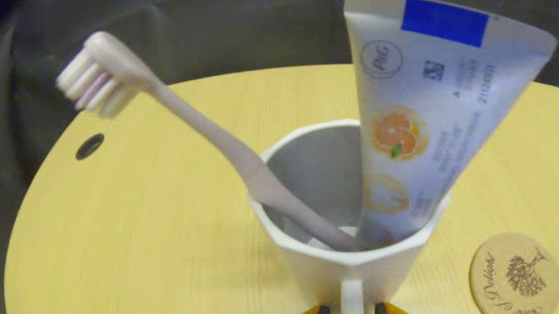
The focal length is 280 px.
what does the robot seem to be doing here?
handling a cup of toothbrushing supplies
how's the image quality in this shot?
it's a bit soft and grainy, so the small print is hard to read.
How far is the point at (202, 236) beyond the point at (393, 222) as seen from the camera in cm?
13.0 cm
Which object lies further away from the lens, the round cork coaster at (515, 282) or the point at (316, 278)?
the round cork coaster at (515, 282)
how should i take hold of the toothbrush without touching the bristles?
gently grip it by the handle
